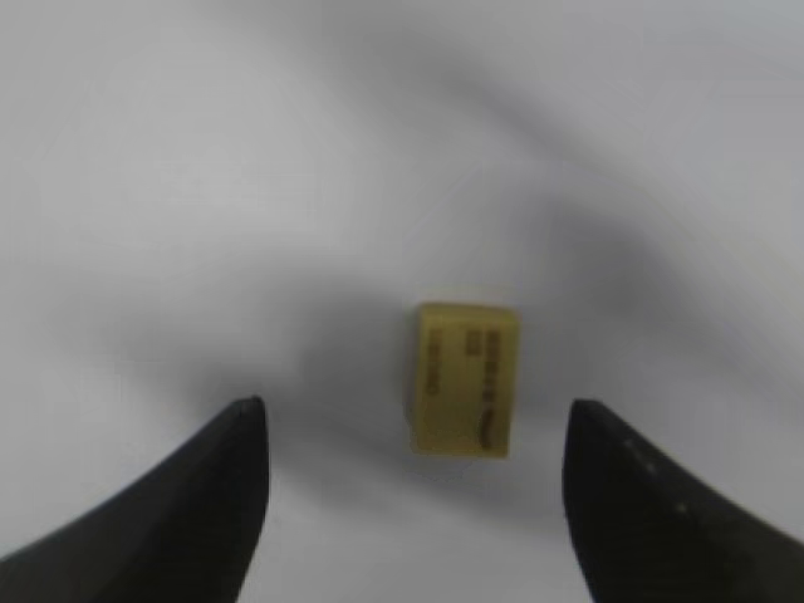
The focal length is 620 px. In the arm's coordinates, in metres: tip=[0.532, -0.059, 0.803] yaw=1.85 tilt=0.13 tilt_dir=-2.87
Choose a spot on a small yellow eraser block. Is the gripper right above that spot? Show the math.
Small yellow eraser block: pixel (467, 342)
Going straight down, the gripper lands at: (414, 418)
Error right in the picture: about 0.012 m
Error up in the picture: about 0.019 m
Picture right, in the arm's axes = (cos(yaw), sin(yaw)) = (cos(1.85), sin(1.85)) = (-0.276, 0.961)
Picture up, in the arm's axes = (-sin(yaw), cos(yaw)) = (-0.961, -0.276)
Move = error right * picture right + error up * picture up = 0.012 * (-0.276, 0.961) + 0.019 * (-0.961, -0.276) = (-0.022, 0.006) m
Target = tip + move = (0.532, -0.059) + (-0.022, 0.006) = (0.510, -0.053) m
Distance to move = sqrt((-0.022)^2 + 0.006^2) = 0.023 m
Lined up (within 0.02 m)? 0.023 >= 0.02, so no
